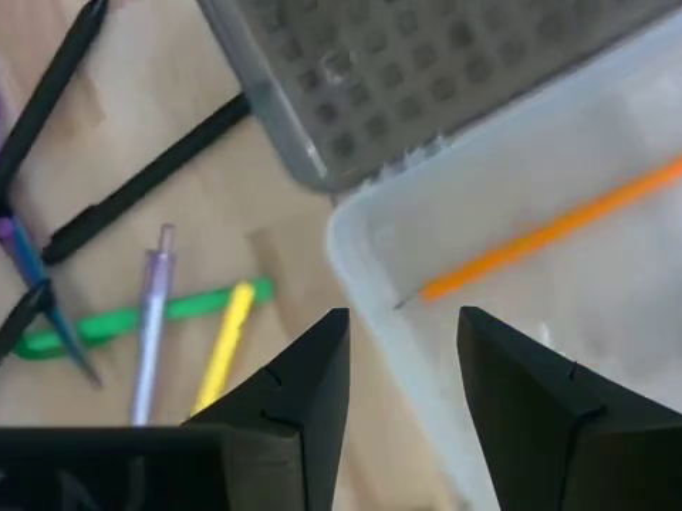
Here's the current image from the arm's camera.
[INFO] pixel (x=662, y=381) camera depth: 18.9 centimetres
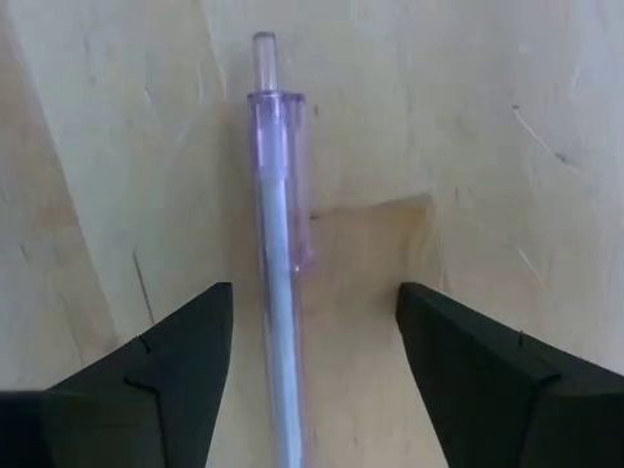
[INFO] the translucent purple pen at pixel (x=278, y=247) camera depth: 10.3 centimetres
